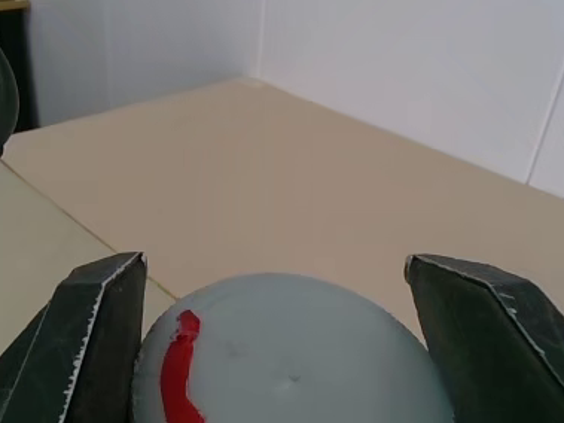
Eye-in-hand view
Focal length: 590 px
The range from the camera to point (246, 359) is 82 mm.
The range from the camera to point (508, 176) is 622 mm.
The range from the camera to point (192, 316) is 87 mm.
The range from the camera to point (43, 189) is 488 mm.
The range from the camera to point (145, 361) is 82 mm.
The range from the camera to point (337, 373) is 83 mm.
